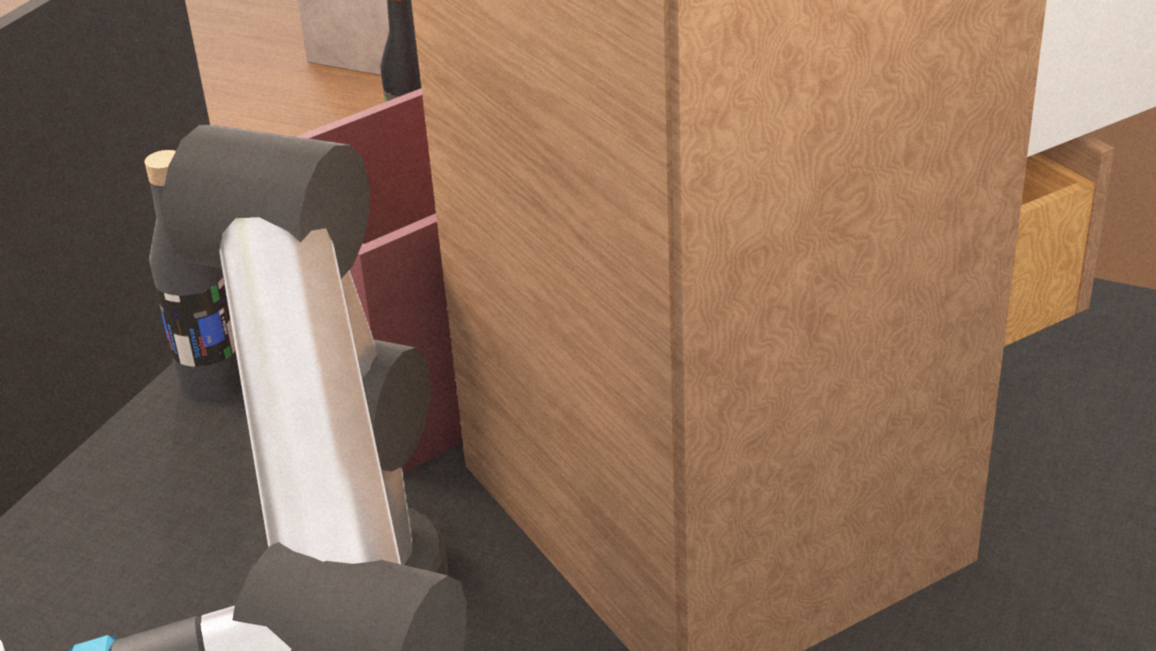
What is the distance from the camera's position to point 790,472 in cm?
105.7

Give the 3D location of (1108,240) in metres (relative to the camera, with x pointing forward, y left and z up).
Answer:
(1.846, -0.606, 0.097)

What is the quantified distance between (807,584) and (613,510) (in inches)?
5.77

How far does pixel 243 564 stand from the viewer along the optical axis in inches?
49.92

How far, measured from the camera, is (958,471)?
1160 millimetres

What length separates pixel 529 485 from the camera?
1.24 m

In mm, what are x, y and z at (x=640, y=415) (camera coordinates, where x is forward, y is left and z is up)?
(1021, -39, -57)

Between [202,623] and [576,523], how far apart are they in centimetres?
40.0

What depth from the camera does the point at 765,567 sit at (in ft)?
3.58

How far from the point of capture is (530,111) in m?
1.01

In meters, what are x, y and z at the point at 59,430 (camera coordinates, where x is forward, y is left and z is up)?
(1.829, 0.587, -0.118)

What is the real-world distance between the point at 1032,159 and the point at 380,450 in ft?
1.67

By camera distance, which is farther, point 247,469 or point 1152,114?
point 1152,114

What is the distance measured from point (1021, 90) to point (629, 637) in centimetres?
47.0

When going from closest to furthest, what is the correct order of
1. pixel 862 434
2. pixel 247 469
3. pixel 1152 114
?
pixel 862 434, pixel 247 469, pixel 1152 114

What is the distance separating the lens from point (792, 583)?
3.666 ft

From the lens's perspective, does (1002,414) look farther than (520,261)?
Yes

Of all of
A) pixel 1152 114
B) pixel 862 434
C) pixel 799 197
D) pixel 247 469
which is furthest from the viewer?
pixel 1152 114

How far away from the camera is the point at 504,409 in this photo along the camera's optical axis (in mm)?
1227

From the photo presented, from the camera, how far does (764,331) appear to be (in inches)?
38.48

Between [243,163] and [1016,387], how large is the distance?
0.74m

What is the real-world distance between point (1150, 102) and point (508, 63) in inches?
17.81

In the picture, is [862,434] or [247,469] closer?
[862,434]
